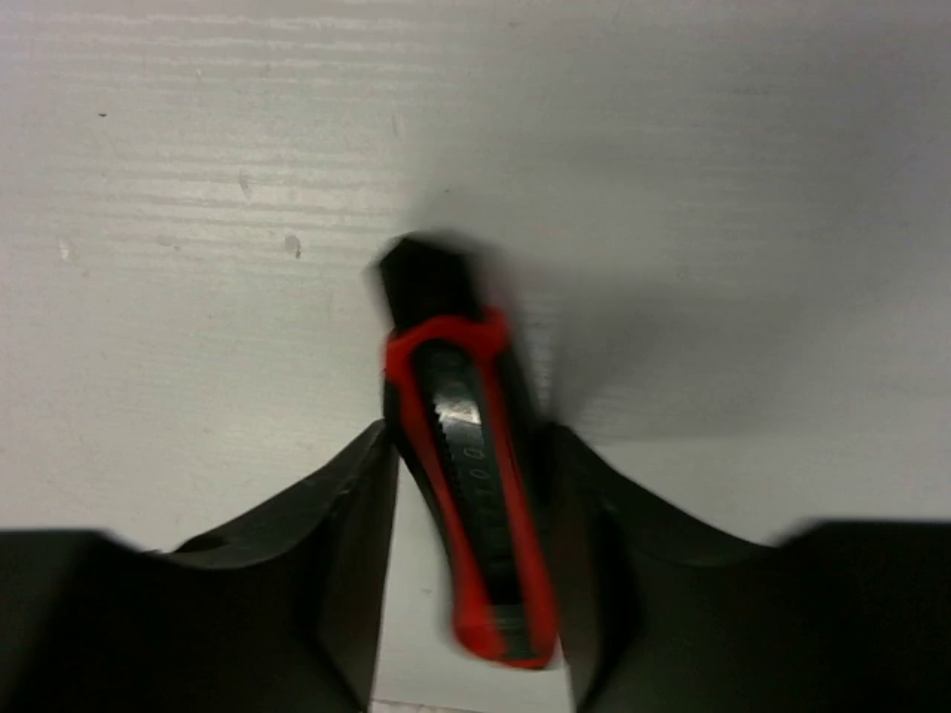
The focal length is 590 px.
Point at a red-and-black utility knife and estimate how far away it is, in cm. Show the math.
Location: (456, 404)
Edge pixels: (410, 470), (533, 433)
Apparent span = √((533 − 410)² + (470 − 433)²) = 128 px
True span ≈ 2.8 cm
Depth = focal length × true span ÷ apparent span = 590 × 2.8 ÷ 128 = 12.9 cm
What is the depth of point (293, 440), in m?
0.156
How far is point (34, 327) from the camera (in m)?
0.141
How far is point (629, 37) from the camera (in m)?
0.092
